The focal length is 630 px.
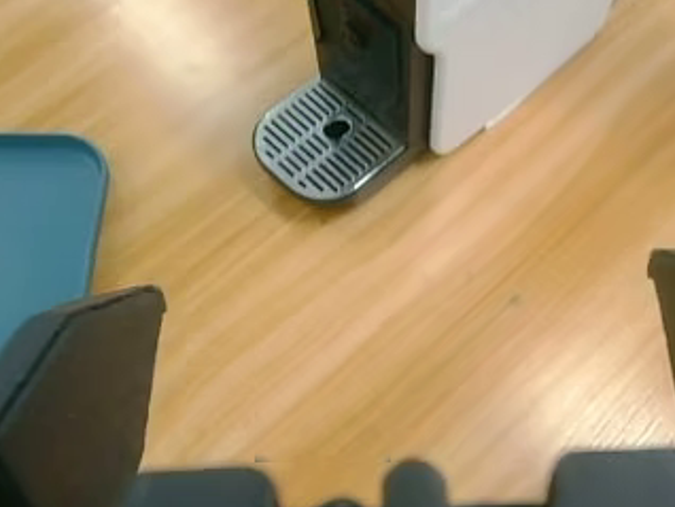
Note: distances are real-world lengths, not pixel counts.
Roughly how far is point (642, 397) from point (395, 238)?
18.0 cm

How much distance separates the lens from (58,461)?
88 mm

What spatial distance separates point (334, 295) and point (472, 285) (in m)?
0.087

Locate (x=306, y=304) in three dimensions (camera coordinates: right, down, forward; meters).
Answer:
(-0.019, 0.032, 0.395)

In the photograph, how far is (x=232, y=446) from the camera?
357 millimetres

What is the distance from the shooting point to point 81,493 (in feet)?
0.301

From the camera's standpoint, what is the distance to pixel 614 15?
1.584 feet

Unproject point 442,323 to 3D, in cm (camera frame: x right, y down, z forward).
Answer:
(6.4, 4.3, 38.0)

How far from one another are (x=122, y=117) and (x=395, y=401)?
0.278 meters

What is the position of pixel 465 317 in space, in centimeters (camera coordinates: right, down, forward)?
(7.9, 3.9, 38.1)

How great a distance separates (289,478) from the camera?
346 mm

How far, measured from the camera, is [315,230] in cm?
41.9

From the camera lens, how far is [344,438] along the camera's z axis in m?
0.354

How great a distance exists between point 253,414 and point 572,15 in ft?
1.068

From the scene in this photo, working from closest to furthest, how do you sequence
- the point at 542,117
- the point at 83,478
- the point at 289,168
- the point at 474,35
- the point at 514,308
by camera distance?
the point at 83,478, the point at 474,35, the point at 514,308, the point at 289,168, the point at 542,117

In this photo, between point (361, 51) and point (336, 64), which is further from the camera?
point (336, 64)

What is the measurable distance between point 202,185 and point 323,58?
11.5cm

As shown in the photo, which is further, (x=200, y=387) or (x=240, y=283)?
(x=240, y=283)

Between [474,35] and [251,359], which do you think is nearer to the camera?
[474,35]

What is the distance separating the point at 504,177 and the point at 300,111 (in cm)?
14.2

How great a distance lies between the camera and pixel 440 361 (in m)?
0.370

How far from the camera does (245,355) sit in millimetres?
383

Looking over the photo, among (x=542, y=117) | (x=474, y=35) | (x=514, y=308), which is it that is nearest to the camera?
(x=474, y=35)
